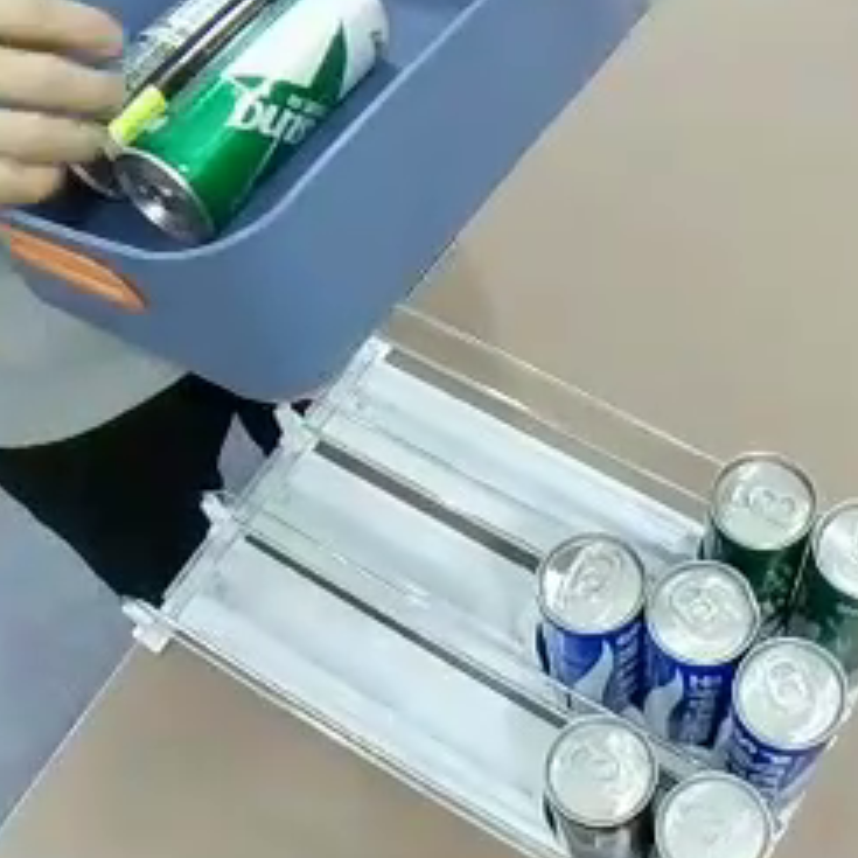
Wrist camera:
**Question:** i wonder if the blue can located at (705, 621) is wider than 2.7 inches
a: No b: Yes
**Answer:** a

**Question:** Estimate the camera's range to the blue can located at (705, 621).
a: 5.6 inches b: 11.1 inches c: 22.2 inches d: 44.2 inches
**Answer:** c

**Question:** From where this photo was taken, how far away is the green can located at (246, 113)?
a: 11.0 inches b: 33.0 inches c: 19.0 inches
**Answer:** c

